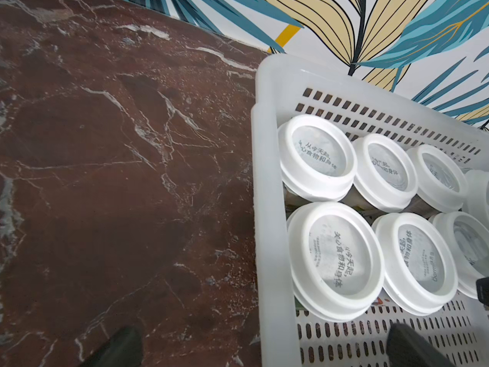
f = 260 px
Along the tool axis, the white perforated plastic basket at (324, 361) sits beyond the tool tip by 0.07 m.
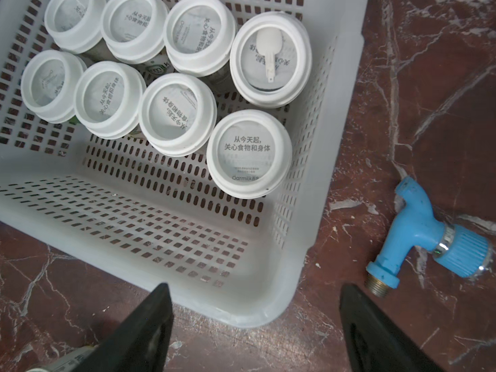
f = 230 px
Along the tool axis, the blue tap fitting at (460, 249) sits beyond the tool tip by 0.08 m.
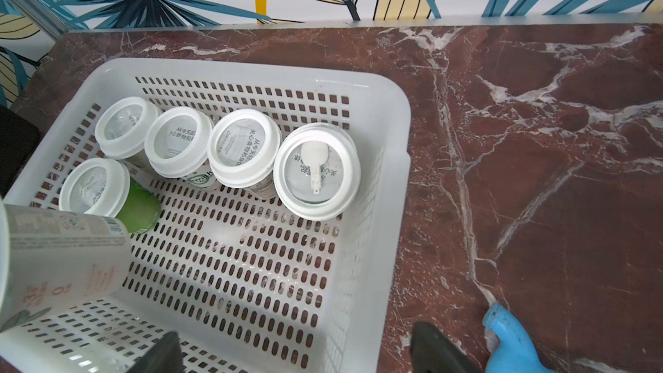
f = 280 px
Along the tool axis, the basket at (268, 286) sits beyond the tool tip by 0.14 m.
